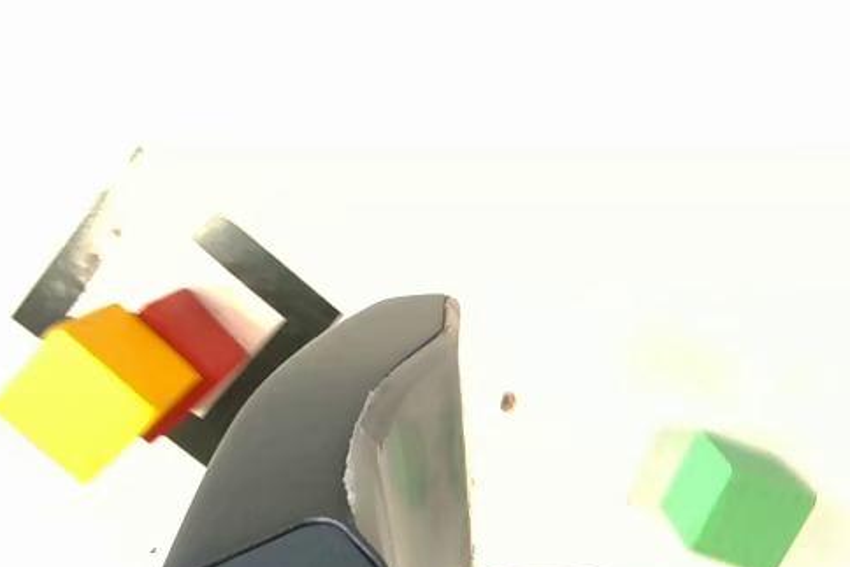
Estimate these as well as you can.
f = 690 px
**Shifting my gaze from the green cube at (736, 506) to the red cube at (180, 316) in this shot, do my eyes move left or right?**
Left

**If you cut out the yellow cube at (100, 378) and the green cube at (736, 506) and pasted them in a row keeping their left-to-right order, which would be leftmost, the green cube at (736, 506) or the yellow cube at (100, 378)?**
The yellow cube

